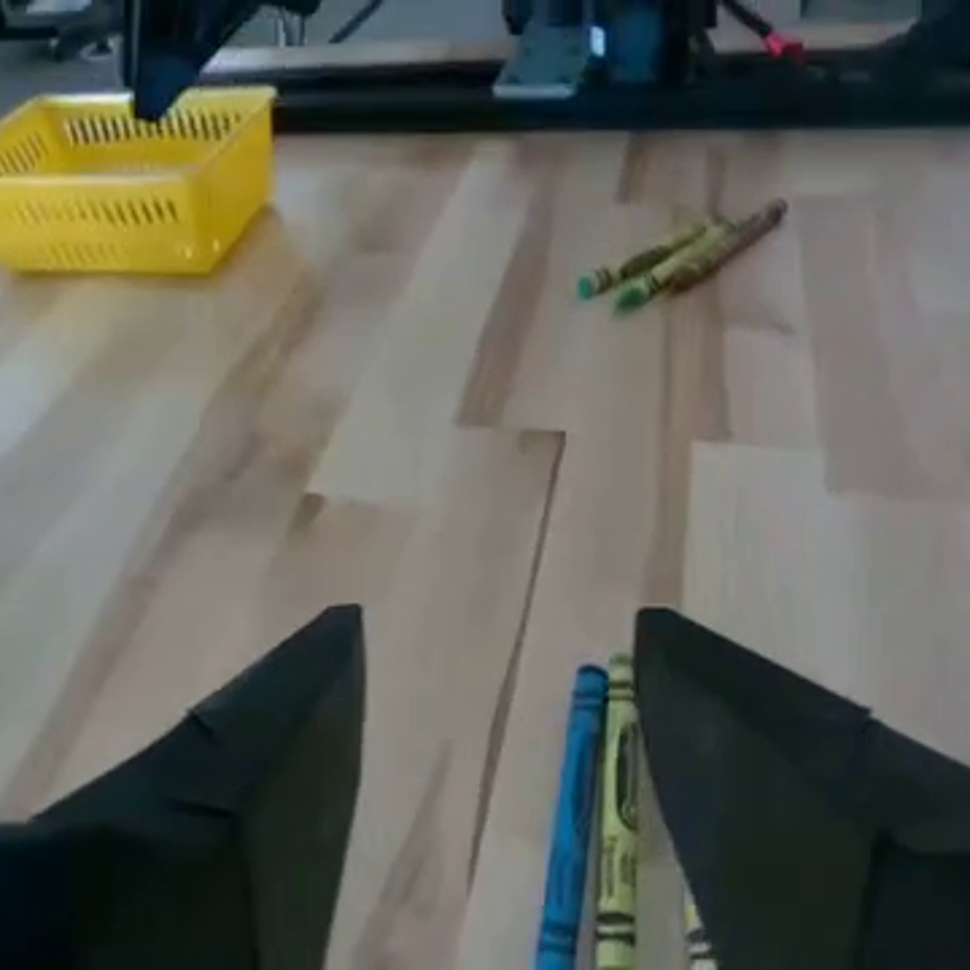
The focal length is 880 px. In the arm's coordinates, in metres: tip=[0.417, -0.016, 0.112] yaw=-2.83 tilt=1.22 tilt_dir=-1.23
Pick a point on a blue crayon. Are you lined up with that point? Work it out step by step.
Blue crayon: at (572, 812)
Going straight down, the gripper lands: below the image
Offset right in the image ~ 0.016 m
Offset up in the image ~ 0.040 m
Image right, in the arm's axes = (cos(yaw), sin(yaw)) = (cos(-2.83), sin(-2.83)) = (-0.952, -0.307)
Image up, in the arm's axes = (-sin(yaw), cos(yaw)) = (0.307, -0.952)
Move = offset right * image right + offset up * image up = 0.016 * (-0.952, -0.307) + 0.040 * (0.307, -0.952) = (-0.003, -0.043) m
New position = tip + move = (0.417, -0.016) + (-0.003, -0.043) = (0.414, -0.059) m
Length of the move = sqrt((-0.003)**2 + (-0.043)**2) = 0.043 m
Lined up (within 0.02 m)? 0.043 >= 0.02, so no
